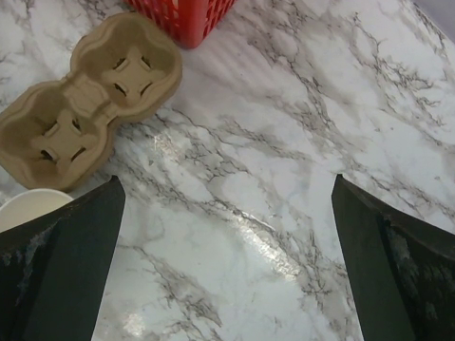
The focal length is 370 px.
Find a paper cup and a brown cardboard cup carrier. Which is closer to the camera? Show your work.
Paper cup: at (31, 204), depth ≈ 33.3 cm
Brown cardboard cup carrier: at (50, 139), depth ≈ 42.0 cm
Comparison: 33.3 < 42.0
Closer: paper cup
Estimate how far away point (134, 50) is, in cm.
44.4
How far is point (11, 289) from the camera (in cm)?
7.8
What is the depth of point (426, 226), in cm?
9.6
